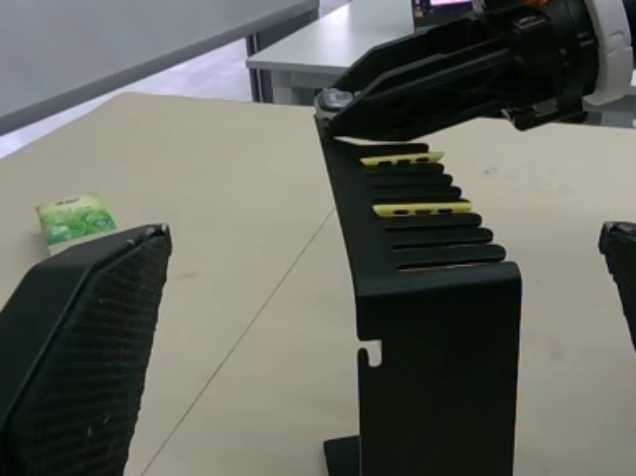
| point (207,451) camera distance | 361 mm |
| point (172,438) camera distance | 371 mm |
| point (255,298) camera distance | 476 mm |
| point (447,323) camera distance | 174 mm |
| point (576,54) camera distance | 227 mm |
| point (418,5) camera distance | 1051 mm |
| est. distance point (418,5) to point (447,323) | 974 mm |
